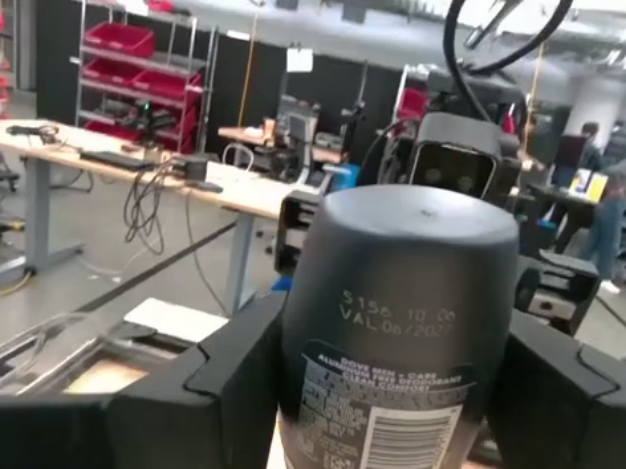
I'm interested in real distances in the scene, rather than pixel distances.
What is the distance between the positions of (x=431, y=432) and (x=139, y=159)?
2.226 meters

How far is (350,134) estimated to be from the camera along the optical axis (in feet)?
14.207

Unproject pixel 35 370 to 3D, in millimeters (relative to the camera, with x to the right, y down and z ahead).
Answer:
(-319, 157, 507)

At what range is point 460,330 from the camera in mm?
70

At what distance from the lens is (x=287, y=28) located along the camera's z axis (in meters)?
4.564

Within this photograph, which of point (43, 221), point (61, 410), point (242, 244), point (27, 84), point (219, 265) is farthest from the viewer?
point (27, 84)

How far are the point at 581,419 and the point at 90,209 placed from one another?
13.025 ft

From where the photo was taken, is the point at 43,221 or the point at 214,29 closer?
the point at 43,221

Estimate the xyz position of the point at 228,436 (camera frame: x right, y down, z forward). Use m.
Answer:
(-0.013, 0.031, 0.065)

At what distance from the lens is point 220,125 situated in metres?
4.670

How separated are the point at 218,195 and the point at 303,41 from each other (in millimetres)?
3293

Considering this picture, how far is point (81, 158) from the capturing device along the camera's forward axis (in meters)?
2.000

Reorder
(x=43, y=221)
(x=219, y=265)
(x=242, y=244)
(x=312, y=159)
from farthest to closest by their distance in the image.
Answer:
1. (x=312, y=159)
2. (x=219, y=265)
3. (x=43, y=221)
4. (x=242, y=244)

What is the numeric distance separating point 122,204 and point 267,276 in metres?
1.702

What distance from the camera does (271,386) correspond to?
87mm

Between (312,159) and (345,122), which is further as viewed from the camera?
(345,122)

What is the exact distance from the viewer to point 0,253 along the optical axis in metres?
2.569

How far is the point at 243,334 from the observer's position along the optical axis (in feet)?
0.266

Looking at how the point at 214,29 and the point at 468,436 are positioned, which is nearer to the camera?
the point at 468,436

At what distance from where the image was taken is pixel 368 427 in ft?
0.245

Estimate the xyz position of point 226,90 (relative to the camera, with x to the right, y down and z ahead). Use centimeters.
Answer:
(-91.1, -152.0, 460.6)

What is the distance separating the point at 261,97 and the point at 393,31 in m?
1.539

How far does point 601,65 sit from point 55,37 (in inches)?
221.92
